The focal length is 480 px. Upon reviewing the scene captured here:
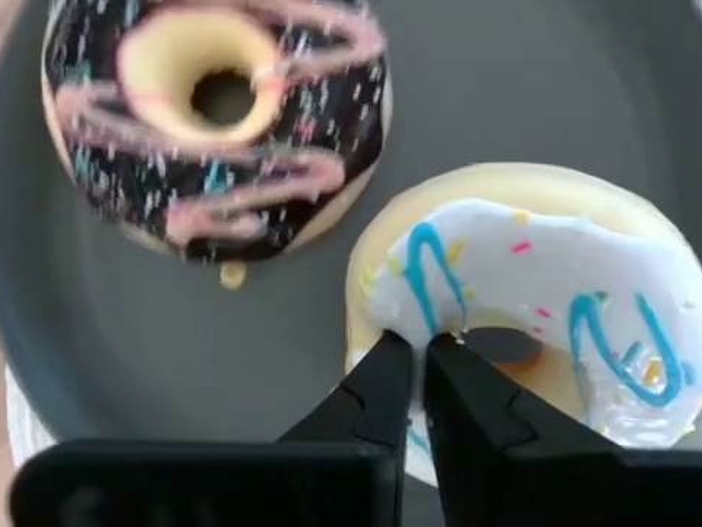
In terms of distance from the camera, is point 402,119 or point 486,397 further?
point 402,119

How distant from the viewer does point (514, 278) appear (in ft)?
0.326

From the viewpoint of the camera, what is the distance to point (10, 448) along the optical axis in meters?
0.147

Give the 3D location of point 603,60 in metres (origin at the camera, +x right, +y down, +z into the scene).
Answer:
(0.072, -0.058, 0.133)

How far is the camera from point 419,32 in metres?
0.132

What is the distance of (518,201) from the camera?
0.094 metres

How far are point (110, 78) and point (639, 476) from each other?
0.404 ft

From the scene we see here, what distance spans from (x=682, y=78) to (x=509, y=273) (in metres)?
0.086

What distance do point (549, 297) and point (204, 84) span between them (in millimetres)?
100

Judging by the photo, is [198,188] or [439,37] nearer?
[198,188]

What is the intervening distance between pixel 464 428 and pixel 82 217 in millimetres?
120

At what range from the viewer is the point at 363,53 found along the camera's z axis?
113mm

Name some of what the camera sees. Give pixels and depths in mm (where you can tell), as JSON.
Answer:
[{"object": "brown-iced donut", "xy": [220, 125]}, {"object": "white-iced donut", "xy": [550, 316], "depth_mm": 102}, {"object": "dark grey plate", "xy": [65, 337], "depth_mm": 131}]

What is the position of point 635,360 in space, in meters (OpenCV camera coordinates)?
(0.061, 0.021, 0.099)

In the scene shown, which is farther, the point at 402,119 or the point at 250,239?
the point at 402,119

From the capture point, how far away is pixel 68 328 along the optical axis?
13.2cm

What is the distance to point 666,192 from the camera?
13.5cm

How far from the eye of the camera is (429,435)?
8.5 cm
